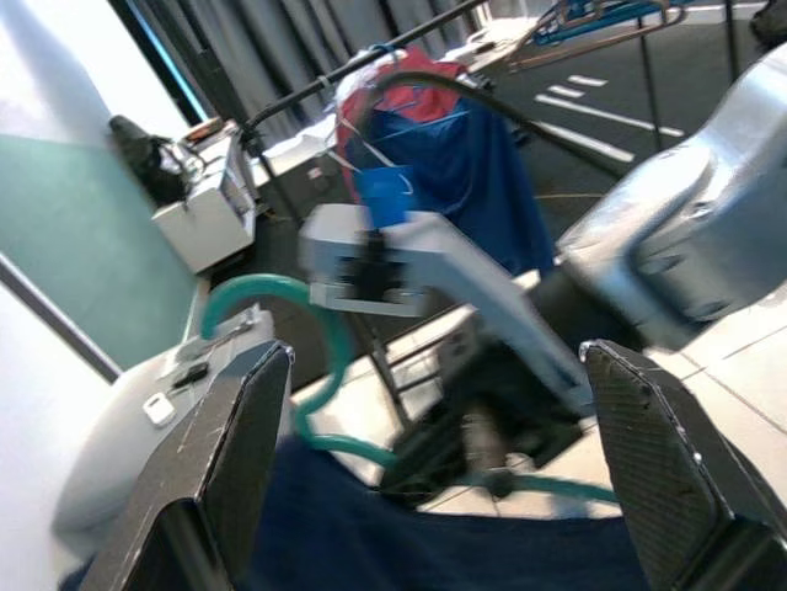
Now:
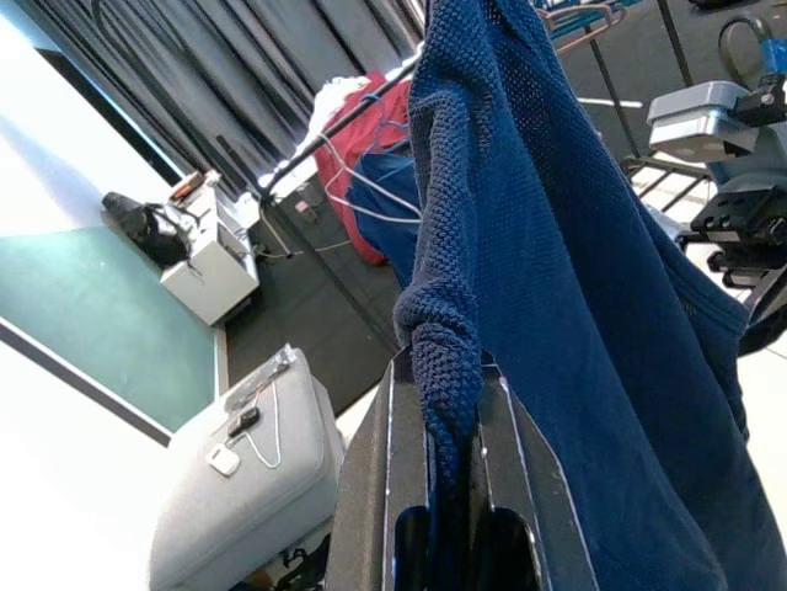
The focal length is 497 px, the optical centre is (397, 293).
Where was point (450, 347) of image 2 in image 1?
moved
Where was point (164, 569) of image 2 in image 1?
[72, 510]
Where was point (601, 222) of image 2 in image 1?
moved
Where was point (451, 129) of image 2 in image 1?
moved
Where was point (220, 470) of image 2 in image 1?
[152, 420]
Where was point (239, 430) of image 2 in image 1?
[184, 382]
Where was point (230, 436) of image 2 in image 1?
[174, 387]
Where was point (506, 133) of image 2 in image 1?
moved
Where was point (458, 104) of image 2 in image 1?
moved
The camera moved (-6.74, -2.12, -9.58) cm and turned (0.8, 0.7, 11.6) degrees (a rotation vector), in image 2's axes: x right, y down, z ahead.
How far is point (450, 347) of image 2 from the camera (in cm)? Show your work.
In image 1: it moved, so can't triangulate
Depth ≈ 8.0 cm
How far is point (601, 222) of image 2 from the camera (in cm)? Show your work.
In image 1: it moved, so can't triangulate
Depth ≈ 13.7 cm
